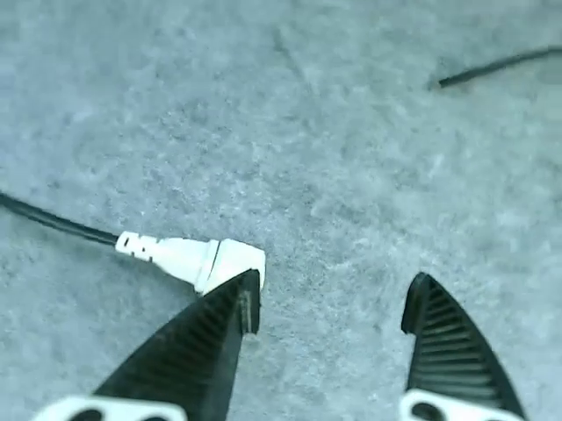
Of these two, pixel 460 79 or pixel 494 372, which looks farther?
pixel 460 79

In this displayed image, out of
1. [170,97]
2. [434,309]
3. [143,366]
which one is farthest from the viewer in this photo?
[170,97]

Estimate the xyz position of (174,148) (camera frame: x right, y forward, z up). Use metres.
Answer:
(-0.049, 0.165, 0.026)

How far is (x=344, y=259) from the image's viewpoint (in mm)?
180

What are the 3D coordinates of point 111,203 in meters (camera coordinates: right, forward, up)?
(-0.078, 0.172, 0.004)

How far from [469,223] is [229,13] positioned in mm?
133

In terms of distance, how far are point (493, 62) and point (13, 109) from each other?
0.635ft

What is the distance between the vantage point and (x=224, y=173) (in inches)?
6.64

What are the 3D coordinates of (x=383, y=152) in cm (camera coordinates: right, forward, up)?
(3.8, 16.7, 2.5)

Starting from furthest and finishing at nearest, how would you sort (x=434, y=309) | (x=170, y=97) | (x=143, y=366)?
1. (x=170, y=97)
2. (x=434, y=309)
3. (x=143, y=366)

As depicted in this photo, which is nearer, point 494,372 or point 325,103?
point 494,372

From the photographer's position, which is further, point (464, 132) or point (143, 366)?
point (464, 132)

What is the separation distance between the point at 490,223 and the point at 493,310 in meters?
0.044

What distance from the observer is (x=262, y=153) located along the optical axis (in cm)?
16.7

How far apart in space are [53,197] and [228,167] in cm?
7.7

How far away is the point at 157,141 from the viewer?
0.165 meters

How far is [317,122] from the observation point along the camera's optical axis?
0.163 meters

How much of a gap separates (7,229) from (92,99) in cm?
7.1

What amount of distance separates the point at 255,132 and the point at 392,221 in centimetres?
7.1

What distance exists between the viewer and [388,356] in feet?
0.633

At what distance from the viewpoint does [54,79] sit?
15.7 centimetres

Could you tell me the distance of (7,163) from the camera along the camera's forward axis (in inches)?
6.54

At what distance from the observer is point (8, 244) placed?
176mm
